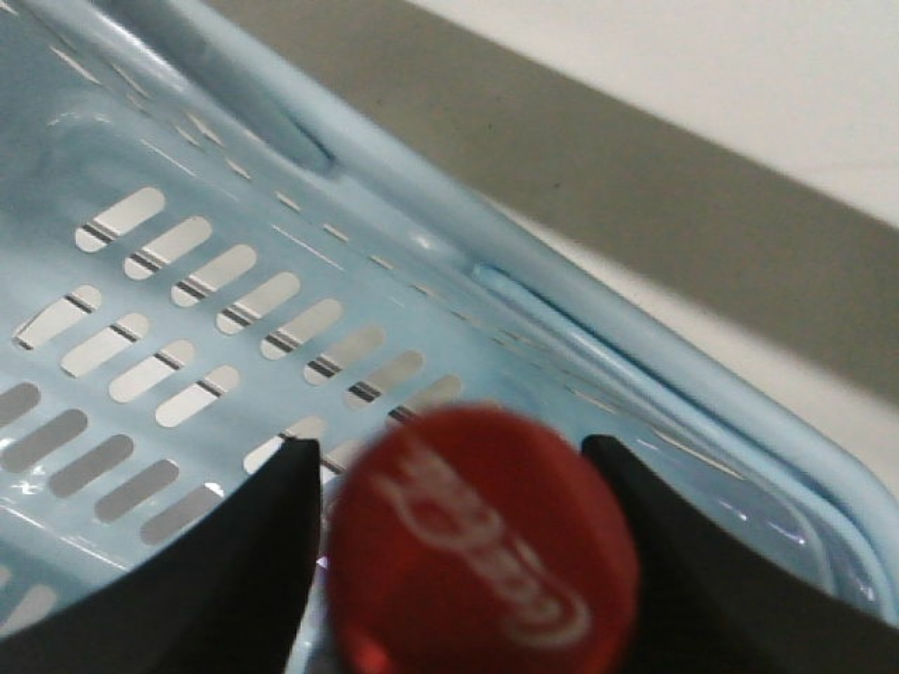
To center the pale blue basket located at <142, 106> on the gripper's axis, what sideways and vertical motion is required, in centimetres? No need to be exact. 10 cm to the left, then 5 cm up
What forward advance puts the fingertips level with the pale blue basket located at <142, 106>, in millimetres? 148 mm
